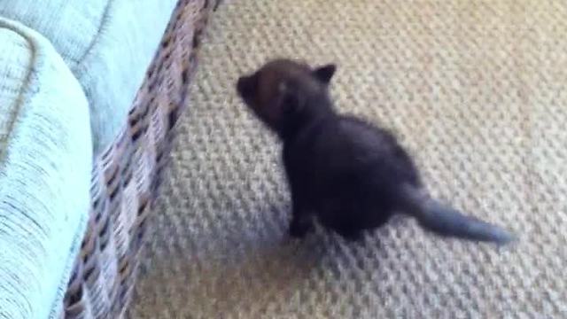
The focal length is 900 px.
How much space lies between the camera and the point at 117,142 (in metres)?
0.90

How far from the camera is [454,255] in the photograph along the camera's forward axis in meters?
1.22

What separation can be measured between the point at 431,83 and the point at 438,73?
29 millimetres

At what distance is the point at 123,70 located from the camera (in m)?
0.82

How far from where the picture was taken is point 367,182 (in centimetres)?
108

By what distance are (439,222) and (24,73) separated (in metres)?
0.54

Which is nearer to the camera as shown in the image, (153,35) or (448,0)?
(153,35)

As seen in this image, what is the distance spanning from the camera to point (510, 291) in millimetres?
1172

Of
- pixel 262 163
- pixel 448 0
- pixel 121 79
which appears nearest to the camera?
pixel 121 79

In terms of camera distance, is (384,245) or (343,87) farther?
(343,87)

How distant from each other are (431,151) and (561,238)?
0.78 ft

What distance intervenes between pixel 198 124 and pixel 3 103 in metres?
0.74

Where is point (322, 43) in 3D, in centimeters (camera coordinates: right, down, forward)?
(7, -20, 157)

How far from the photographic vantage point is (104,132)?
80 cm

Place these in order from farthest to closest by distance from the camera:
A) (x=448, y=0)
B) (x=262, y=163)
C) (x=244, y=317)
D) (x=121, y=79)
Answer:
(x=448, y=0) > (x=262, y=163) > (x=244, y=317) > (x=121, y=79)

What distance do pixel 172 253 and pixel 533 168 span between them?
1.81 feet

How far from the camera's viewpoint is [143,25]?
877 millimetres

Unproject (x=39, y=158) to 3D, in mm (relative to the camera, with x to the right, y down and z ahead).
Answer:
(-175, -1, 645)

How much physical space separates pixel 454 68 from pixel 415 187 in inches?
18.9

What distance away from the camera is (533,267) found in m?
1.21

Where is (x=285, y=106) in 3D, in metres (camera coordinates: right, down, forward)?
(0.00, -0.07, 1.17)

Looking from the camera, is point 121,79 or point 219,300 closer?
point 121,79

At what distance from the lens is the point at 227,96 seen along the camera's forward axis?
146cm
